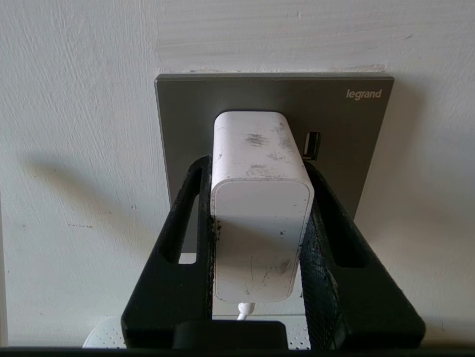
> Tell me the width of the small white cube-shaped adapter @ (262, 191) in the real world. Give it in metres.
~0.03 metres
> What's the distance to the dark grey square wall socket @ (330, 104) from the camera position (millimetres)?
~121 millimetres
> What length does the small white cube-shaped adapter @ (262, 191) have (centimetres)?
~7 centimetres
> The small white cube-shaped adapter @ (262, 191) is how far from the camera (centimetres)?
~9 centimetres
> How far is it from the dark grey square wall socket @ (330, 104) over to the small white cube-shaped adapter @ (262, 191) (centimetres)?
~5 centimetres
